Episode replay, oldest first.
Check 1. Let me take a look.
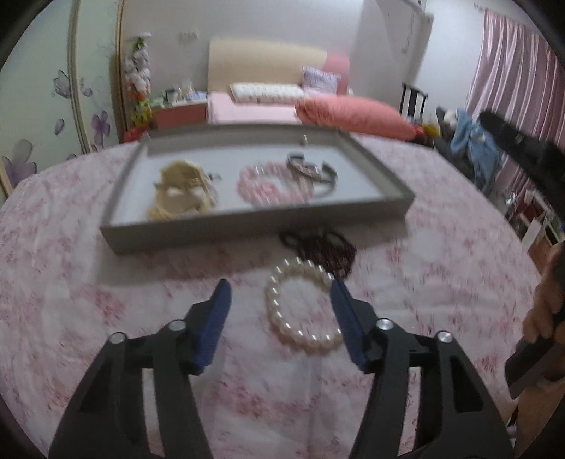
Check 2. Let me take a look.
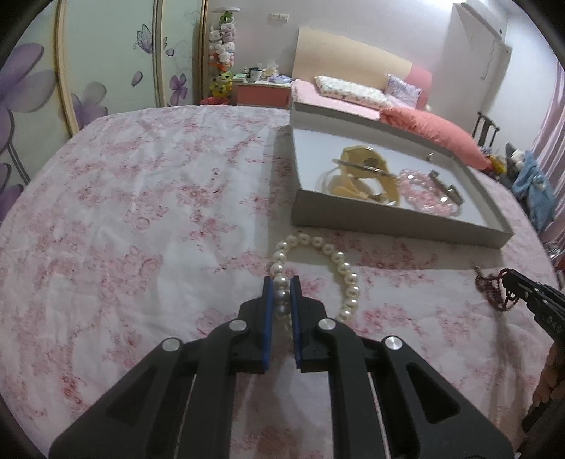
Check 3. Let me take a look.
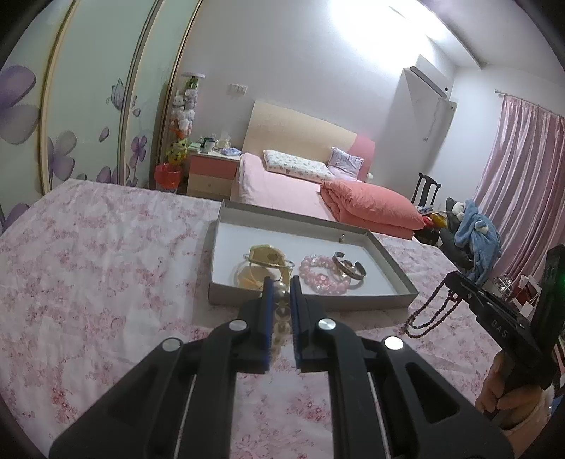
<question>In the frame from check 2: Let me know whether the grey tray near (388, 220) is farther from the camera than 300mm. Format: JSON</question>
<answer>{"value": false}</answer>
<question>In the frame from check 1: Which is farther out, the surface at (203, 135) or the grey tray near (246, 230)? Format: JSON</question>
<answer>{"value": "surface at (203, 135)"}</answer>
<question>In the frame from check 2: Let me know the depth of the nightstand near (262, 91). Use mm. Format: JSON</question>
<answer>{"value_mm": 1539}</answer>
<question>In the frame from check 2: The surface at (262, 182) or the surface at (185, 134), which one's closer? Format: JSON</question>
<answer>{"value": "surface at (262, 182)"}</answer>
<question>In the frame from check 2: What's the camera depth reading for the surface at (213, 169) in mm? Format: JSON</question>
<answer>{"value_mm": 202}</answer>
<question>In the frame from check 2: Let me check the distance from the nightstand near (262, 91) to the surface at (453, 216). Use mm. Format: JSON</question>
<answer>{"value_mm": 1789}</answer>
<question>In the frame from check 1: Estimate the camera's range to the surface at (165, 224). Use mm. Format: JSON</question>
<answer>{"value_mm": 147}</answer>
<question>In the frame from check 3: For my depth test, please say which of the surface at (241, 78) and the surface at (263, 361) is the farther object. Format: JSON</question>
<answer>{"value": "surface at (241, 78)"}</answer>
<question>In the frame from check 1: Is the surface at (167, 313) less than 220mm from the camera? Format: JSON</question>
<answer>{"value": true}</answer>
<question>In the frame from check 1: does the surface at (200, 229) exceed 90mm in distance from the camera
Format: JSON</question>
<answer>{"value": true}</answer>
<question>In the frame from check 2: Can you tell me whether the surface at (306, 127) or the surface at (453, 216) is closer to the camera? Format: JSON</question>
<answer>{"value": "surface at (453, 216)"}</answer>
